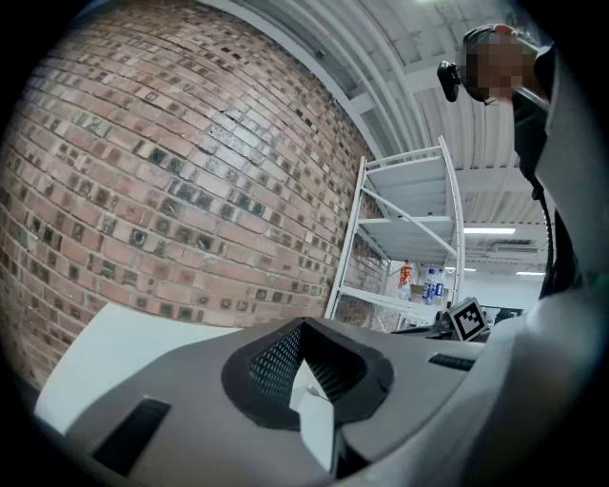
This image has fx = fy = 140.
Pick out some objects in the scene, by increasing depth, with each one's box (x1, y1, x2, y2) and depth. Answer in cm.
clear plastic water bottle: [422, 268, 436, 305]; 62.2 cm
clear plastic water bottle: [398, 283, 411, 301]; 63.1 cm
orange bottle: [399, 260, 412, 287]; 65.5 cm
white metal shelf: [325, 136, 464, 319]; 94.1 cm

